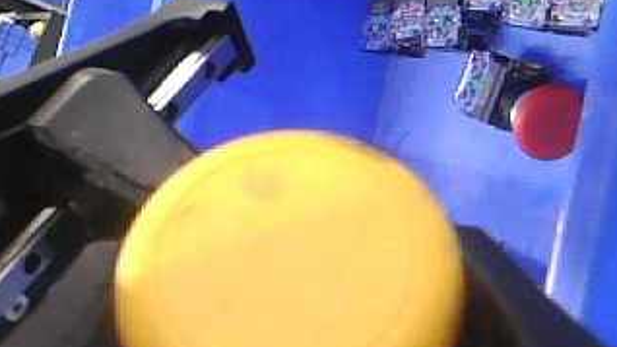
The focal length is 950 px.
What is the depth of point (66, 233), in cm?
17.6
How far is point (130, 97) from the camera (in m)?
0.167
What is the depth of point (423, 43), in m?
0.537
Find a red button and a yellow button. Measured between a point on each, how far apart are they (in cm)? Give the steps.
Red button: pixel (548, 113), depth ≈ 42.5 cm
Yellow button: pixel (288, 293), depth ≈ 9.1 cm
Offset across the image ≈ 11.8 cm
Depth offset = 42.5 - 9.1 = 33.4 cm
Total distance = √(offset across the image² + depth offset²) = √(11.8² + 33.4²) = 35.4 cm
